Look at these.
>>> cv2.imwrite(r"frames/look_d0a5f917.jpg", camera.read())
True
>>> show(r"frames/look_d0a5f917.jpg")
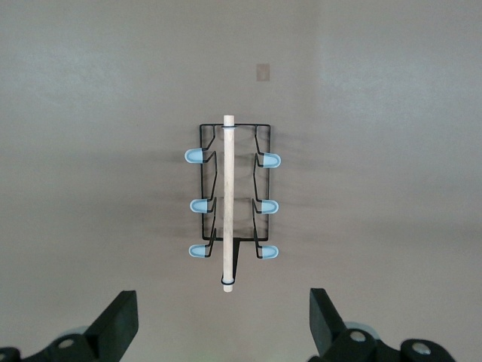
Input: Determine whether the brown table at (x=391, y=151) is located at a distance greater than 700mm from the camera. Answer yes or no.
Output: No
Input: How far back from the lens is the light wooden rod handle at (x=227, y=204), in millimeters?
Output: 399mm
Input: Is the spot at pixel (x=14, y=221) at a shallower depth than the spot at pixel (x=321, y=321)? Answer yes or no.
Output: No
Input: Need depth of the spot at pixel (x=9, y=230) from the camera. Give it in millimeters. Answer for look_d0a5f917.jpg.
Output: 604mm
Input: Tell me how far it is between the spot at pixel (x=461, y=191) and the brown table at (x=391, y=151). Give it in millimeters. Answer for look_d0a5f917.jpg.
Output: 160mm
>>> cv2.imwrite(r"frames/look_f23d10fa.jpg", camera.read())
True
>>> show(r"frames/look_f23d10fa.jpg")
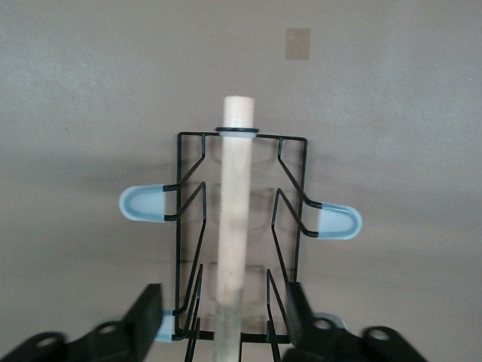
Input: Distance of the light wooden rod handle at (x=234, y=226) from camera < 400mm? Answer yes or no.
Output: Yes
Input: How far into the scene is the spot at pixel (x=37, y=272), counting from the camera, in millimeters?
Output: 329mm
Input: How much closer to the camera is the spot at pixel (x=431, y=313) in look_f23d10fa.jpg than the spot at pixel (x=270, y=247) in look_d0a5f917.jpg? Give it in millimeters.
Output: 110mm
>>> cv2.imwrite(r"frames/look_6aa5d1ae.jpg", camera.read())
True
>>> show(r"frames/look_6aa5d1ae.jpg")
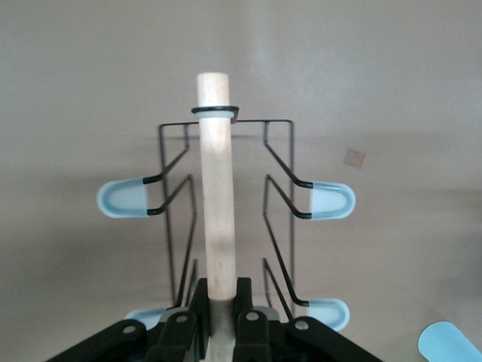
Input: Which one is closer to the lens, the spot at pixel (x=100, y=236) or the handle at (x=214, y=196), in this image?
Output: The handle at (x=214, y=196)
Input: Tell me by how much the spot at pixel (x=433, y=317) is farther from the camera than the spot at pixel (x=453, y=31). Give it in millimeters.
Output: 92mm
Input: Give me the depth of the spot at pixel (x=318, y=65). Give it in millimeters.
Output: 396mm
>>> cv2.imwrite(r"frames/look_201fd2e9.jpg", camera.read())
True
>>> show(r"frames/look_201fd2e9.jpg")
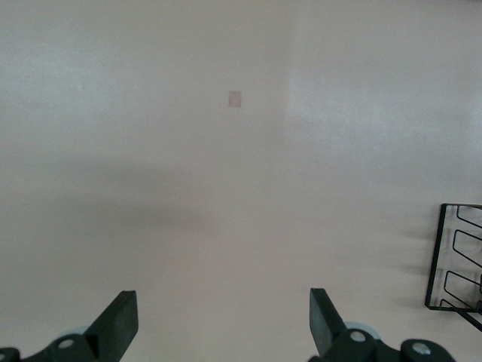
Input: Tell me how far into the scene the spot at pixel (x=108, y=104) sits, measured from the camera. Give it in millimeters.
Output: 555mm
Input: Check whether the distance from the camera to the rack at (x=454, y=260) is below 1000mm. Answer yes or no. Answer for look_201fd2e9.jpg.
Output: Yes
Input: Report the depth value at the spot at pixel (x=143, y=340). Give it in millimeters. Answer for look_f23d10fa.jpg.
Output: 128mm
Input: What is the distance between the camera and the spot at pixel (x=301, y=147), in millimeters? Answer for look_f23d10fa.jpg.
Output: 302mm
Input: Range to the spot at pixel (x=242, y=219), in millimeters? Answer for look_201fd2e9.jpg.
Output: 589mm
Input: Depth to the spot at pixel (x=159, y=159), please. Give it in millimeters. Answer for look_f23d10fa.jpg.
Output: 307mm
